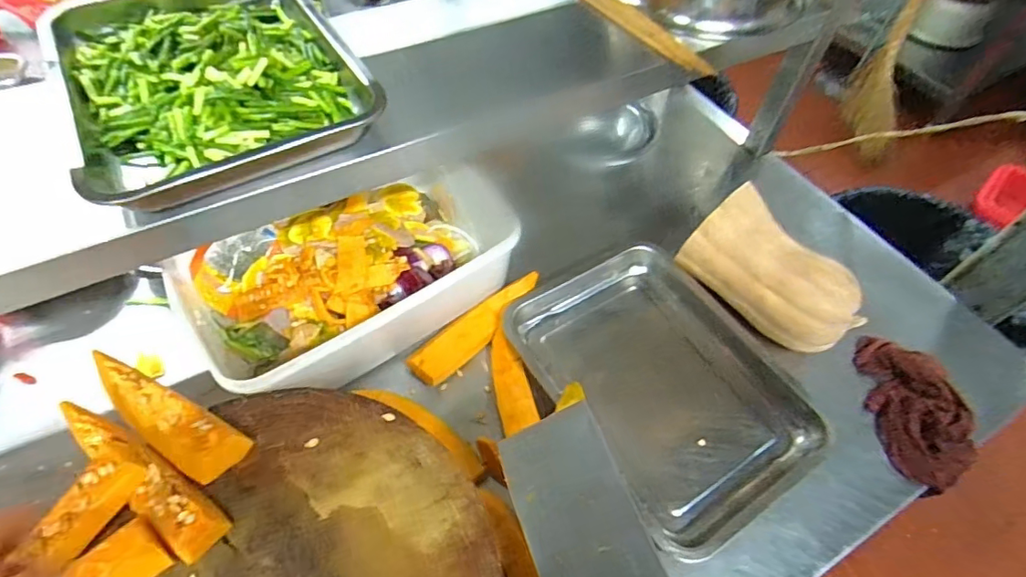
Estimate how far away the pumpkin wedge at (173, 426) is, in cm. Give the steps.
Opposite edges: (92, 352), (245, 457)
Physical size ~ 17.2 cm
Size in the image = sqrt((245 - 92)**2 + (457 - 352)**2) = 186 px
Focal length ~ 530 px
Depth = focal length * physical size / size in the image = 530 * 17.2 / 186 = 49.0 cm
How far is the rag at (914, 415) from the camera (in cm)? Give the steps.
Opposite edges: (859, 338), (956, 483)
Physical size ~ 21.3 cm
Size in the image = sqrt((956 - 859)**2 + (483 - 338)**2) = 174 px
Depth = focal length * physical size / size in the image = 530 * 21.3 / 174 = 64.9 cm
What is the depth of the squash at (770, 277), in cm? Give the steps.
Opposite edges: (707, 216), (842, 337)
Physical size ~ 22.7 cm
Size in the image = sqrt((842 - 707)**2 + (337 - 216)**2) = 181 px
Depth = focal length * physical size / size in the image = 530 * 22.7 / 181 = 66.5 cm
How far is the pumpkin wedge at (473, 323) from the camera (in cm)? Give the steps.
Opposite edges: (415, 376), (539, 278)
Physical size ~ 20.5 cm
Size in the image = sqrt((539 - 415)**2 + (376 - 278)**2) = 158 px
Depth = focal length * physical size / size in the image = 530 * 20.5 / 158 = 68.8 cm
